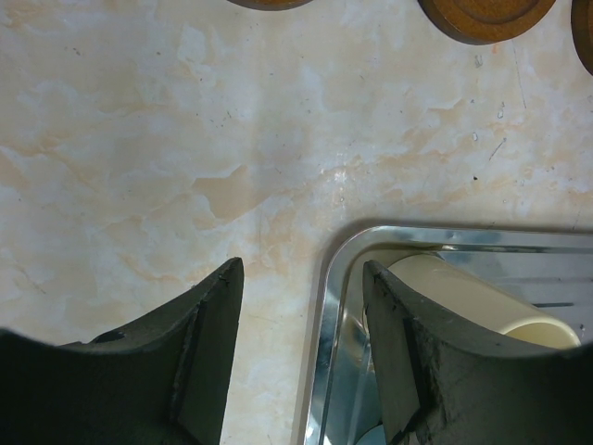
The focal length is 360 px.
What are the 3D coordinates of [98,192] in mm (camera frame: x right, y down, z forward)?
(-106, -16, 188)

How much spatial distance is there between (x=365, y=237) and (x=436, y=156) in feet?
0.240

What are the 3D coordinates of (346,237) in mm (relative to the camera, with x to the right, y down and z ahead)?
(29, 9, 235)

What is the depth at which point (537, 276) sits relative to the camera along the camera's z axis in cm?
29.0

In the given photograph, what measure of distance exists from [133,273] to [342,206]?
0.422ft

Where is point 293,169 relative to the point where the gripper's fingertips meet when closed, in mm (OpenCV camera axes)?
(-6, -51, 64)

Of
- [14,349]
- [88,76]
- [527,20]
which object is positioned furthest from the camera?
[527,20]

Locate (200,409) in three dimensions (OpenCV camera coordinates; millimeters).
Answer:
(-25, 47, 91)

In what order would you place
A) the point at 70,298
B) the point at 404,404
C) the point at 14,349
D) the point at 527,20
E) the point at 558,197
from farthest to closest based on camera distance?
the point at 558,197 → the point at 527,20 → the point at 70,298 → the point at 404,404 → the point at 14,349

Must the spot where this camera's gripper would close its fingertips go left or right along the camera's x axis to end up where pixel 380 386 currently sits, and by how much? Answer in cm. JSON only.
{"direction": "right", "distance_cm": 2.5}

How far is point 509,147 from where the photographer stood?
25.2 centimetres

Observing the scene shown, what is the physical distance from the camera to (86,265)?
0.195 meters

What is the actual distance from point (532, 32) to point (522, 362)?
0.879 feet

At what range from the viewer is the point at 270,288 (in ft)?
0.752

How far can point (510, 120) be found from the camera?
24.6 centimetres

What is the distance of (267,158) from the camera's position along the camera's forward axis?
8.17 inches

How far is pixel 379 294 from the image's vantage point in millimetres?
118

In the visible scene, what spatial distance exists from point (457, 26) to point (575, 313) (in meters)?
0.268

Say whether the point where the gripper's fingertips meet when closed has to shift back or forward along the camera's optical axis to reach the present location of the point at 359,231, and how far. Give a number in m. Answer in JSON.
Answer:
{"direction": "forward", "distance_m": 0.078}

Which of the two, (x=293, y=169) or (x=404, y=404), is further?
(x=293, y=169)

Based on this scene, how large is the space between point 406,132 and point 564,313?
0.749 ft

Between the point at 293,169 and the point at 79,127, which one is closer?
the point at 79,127

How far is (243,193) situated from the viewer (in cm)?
20.9

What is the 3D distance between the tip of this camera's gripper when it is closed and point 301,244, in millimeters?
78

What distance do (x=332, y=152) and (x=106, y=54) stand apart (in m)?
0.127

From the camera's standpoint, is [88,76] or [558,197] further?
[558,197]

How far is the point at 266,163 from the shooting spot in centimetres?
20.8
